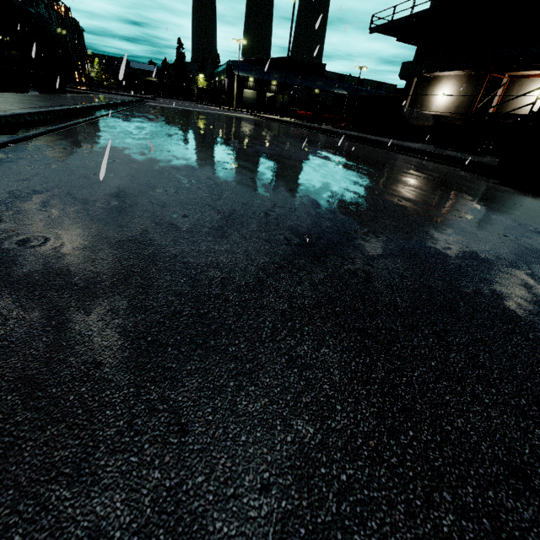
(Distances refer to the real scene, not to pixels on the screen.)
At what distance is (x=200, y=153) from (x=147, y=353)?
15.8ft

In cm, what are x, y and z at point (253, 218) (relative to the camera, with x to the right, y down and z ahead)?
(-15, -48, 247)

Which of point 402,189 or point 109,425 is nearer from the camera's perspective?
point 109,425

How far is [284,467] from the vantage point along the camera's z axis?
2.53 feet

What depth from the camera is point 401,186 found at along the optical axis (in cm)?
474

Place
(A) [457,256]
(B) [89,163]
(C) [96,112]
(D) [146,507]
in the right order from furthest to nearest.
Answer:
(C) [96,112], (B) [89,163], (A) [457,256], (D) [146,507]

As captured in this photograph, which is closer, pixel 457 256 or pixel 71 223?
pixel 71 223

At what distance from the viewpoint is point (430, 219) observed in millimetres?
3131

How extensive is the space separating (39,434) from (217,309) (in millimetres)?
737

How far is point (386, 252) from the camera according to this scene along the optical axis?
2162 mm

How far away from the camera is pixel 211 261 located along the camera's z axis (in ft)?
5.63

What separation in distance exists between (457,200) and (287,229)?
3.50 metres

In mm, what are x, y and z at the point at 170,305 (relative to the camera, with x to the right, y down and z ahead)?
(-484, 169, 1307)

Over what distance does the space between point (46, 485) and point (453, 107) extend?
90.4 feet

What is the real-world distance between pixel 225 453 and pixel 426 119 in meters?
23.1

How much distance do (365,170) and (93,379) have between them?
6.05 meters

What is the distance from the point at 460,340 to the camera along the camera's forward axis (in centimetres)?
134

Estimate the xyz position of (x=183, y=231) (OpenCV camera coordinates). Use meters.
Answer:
(-0.65, -0.29, 2.04)

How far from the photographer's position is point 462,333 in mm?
1390

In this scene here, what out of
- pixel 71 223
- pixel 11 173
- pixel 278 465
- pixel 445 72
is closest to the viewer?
pixel 278 465

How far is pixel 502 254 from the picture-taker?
244 centimetres

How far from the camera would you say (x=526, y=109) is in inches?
637

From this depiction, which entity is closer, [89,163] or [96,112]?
[89,163]
